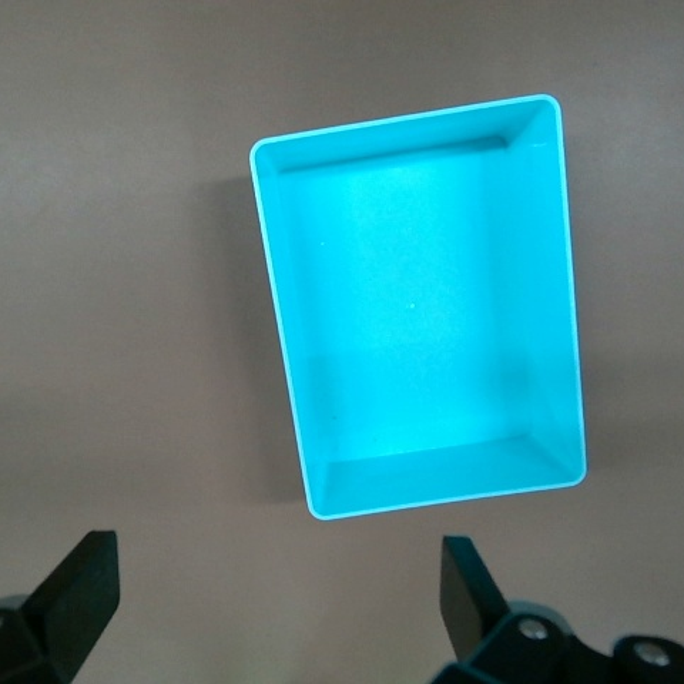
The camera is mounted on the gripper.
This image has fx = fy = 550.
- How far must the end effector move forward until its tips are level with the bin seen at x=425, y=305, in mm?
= 389
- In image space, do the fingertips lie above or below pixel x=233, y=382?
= below
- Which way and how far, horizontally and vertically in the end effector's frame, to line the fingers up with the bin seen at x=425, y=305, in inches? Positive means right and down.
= [+4.6, -2.1]
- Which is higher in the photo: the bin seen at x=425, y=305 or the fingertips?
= the bin seen at x=425, y=305
